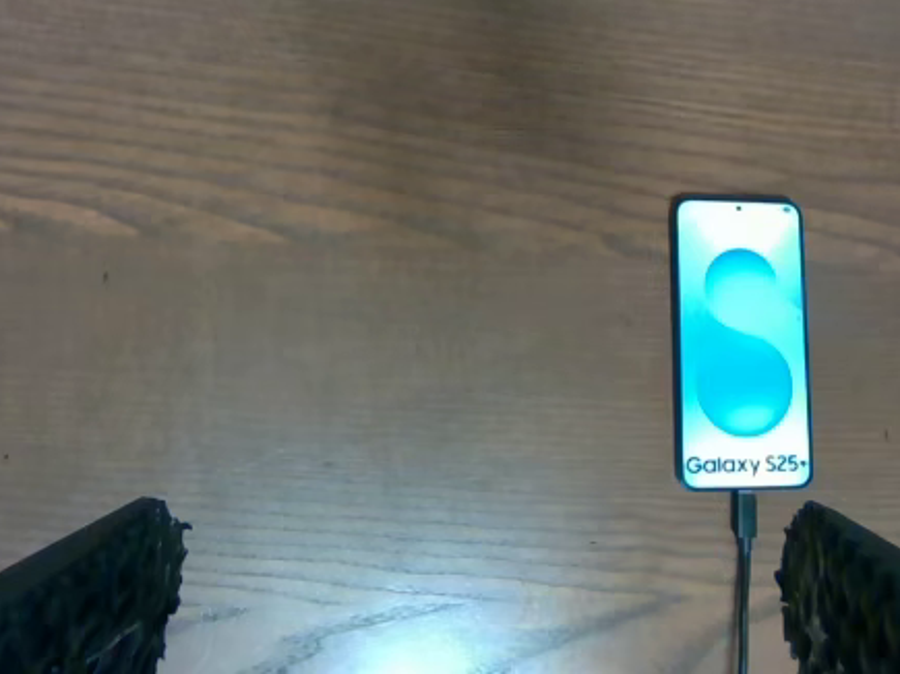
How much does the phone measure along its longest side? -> 15.8 centimeters.
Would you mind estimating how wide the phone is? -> 7.4 centimeters.
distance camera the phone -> 36.9 centimeters.
